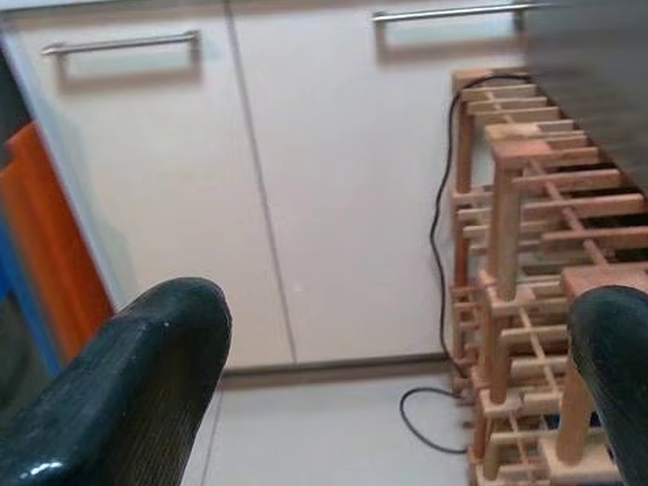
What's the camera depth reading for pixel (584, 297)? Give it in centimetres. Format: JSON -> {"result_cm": 11.2}
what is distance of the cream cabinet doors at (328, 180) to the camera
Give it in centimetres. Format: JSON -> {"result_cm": 86.7}
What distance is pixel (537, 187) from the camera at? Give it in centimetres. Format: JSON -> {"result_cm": 51.8}
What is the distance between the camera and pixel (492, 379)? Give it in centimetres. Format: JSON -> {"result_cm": 69.3}
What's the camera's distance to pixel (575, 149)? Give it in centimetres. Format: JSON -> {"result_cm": 51.6}
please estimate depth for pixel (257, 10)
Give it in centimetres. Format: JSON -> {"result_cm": 72.5}
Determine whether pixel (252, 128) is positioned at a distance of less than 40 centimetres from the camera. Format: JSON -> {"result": false}
